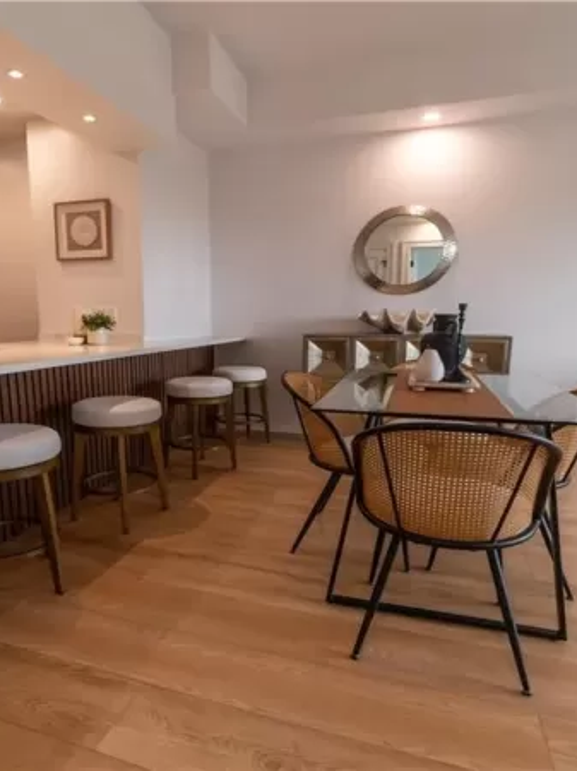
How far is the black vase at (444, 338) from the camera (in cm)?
219.5
